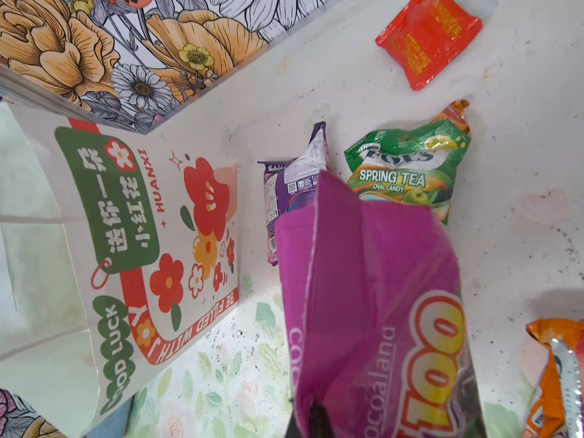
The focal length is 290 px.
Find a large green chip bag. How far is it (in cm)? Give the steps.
Position in the image: (402, 163)
Edges: (365, 136), (458, 163)
Span in pixels = sqrt((458 - 365)^2 + (163 - 136)^2) = 97 px
Actual span ≈ 10.5 cm
Depth = focal length * actual span / span in pixels = 290 * 10.5 / 97 = 31.4 cm
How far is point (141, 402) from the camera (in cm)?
54.1
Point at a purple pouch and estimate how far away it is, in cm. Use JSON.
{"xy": [292, 174], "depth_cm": 37.4}
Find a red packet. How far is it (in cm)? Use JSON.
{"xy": [431, 31], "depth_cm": 33.5}
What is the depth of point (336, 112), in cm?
41.5
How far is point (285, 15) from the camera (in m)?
0.512
